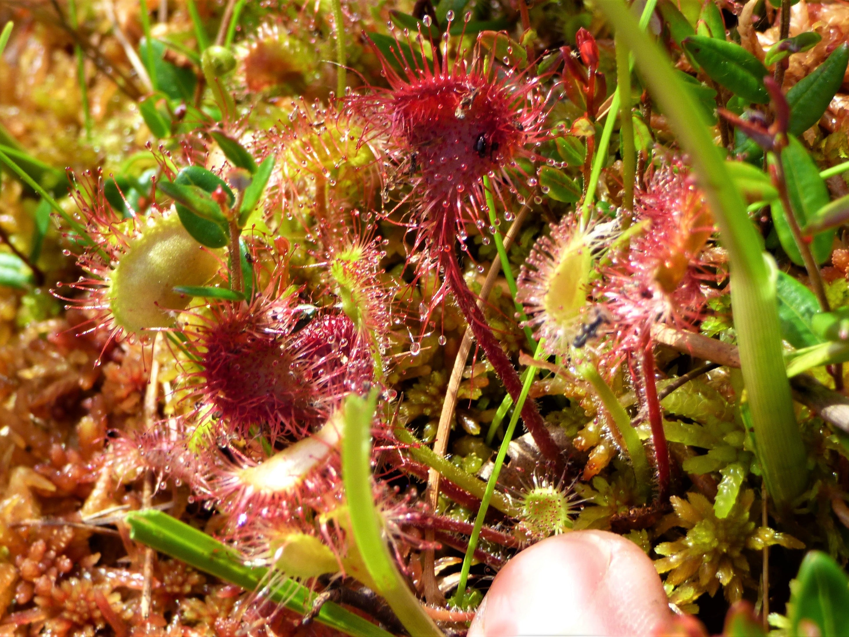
Checking: how far is the brown twig at x=449, y=413 from the red sundew plant at x=455, y=163, in centimetres? No need to be exact.
=> 2 cm
Can you tell how far the red sundew plant at x=455, y=163 is from the camera?
Options: 3 cm | 8 cm | 12 cm | 5 cm
=> 8 cm
Estimate the camera's range to the brown twig at x=449, y=413.
Options: 15 cm | 9 cm
=> 9 cm
Which one is farther, camera-wise: the spot at pixel x=62, y=329 or the spot at pixel x=570, y=321?
Options: the spot at pixel x=62, y=329 | the spot at pixel x=570, y=321
=> the spot at pixel x=62, y=329
What's the distance from my viewpoint to the spot at pixel x=295, y=214?
Options: 9 cm | 18 cm
=> 9 cm
Length of the straight line joining the spot at pixel x=283, y=218 and the spot at pixel x=570, y=321?
Options: 1 cm | 2 cm | 6 cm | 4 cm
=> 4 cm
